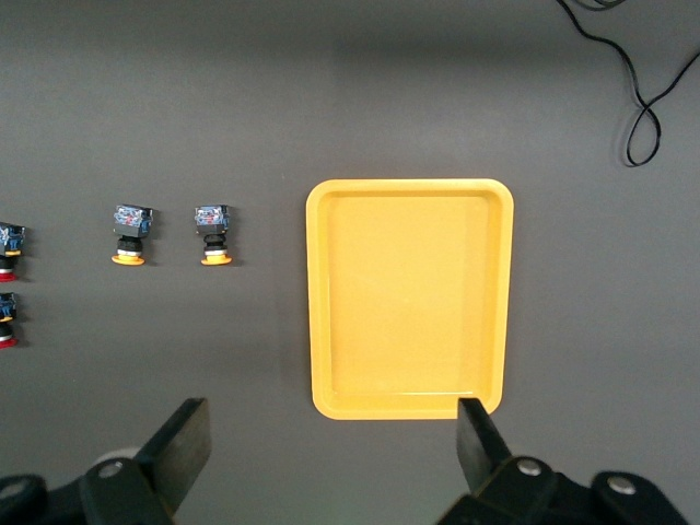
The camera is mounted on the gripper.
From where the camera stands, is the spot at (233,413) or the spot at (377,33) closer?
The spot at (377,33).
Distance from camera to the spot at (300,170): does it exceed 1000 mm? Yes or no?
No
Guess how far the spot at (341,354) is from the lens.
Close to 609 mm.
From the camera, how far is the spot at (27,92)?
551 mm.
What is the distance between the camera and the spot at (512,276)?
It's 585 mm away.
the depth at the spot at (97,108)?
Around 553 mm.
